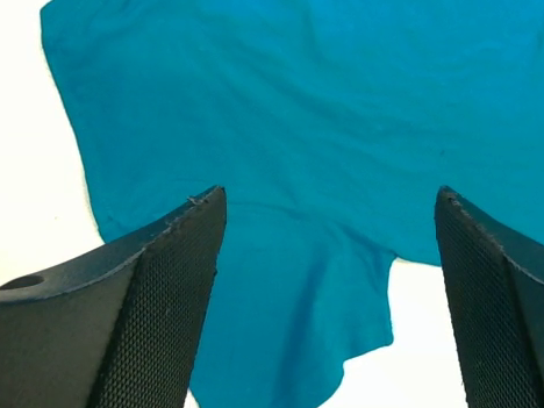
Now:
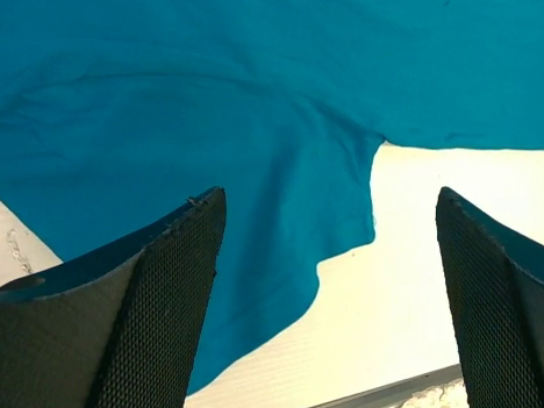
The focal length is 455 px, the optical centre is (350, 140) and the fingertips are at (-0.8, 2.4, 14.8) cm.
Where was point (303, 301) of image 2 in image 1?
[330, 386]
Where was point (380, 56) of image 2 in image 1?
[391, 192]
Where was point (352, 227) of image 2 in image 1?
[374, 329]
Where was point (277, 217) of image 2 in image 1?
[310, 314]
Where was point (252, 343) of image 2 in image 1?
out of view
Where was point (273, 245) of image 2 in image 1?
[307, 337]
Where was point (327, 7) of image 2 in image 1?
[349, 158]
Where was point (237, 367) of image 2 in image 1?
out of view
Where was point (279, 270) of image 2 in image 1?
[311, 359]
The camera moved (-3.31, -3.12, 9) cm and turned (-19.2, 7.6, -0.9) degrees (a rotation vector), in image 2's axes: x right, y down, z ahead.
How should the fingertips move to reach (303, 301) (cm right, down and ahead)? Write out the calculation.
Same point in image 1: (330, 386)
Lens distortion: small
Without the rotation = (330, 386) rotated by (19.2, -7.6, 0.9) degrees = (271, 215)
Disparity in y = 215 - 301 = -86 px
Pixels from centre = 215 - 140 = 75 px
Depth = (focal length * move down - pixels from centre * move ahead) / disparity = (455 * (-3.12) - 75 * 9) / (-86) = (-1419.6 - 675) / (-86) = -2094.6 / (-86) = 24.4 cm
Right of the camera = (x - centre x) * depth / focal length = (303 - 350) * 24.4 / 455 = -2.5 cm
Down from the camera = (y - centre y) * depth / focal length = (301 - 140) * 24.4 / 455 = 8.6 cm
From the fingertips = (right, down, depth) - fingertips = (-2.5, 8.6, 24.4) - (-0.8, 2.4, 14.8) = (-1.7, 6.2, 9.6) cm
Between the fingers? no
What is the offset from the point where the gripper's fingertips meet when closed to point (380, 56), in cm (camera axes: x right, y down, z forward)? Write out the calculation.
Same point in image 1: (391, 192)
Lens distortion: small
Without the rotation = (391, 192) rotated by (19.2, -7.6, 0.9) degrees = (331, 38)
Disparity in x = 331 - 380 = -49 px
Pixels from centre = 331 - 350 = -19 px
Depth = (focal length * move right - pixels from centre * move ahead) / disparity = (455 * (-3.31) - (-19) * 9) / (-49) = (-1506.05 - (-171)) / (-49) = -1335.05 / (-49) = 27.2 cm
Right of the camera = (x - centre x) * depth / focal length = (380 - 350) * 27.2 / 455 = 1.8 cm
Down from the camera = (y - centre y) * depth / focal length = (56 - 140) * 27.2 / 455 = -5.0 cm
From the fingertips = (right, down, depth) - fingertips = (1.8, -5.0, 27.2) - (-0.8, 2.4, 14.8) = (2.6, -7.4, 12.4) cm
Between the fingers? no
